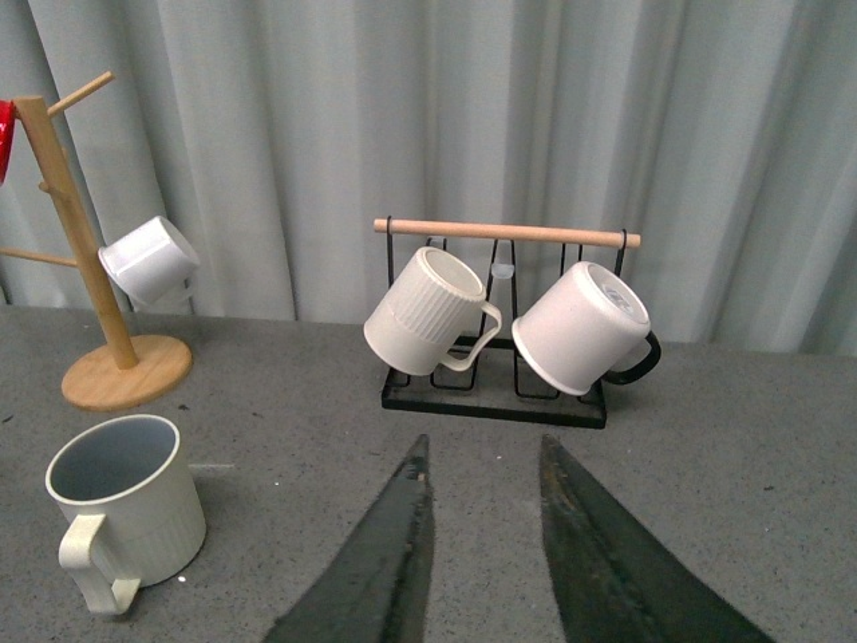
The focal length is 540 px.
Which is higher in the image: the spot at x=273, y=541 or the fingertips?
the fingertips
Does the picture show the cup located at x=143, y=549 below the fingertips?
yes
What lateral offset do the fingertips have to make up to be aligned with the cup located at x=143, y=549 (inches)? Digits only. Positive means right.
-7.8
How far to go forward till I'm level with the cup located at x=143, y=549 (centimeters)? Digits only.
15.5
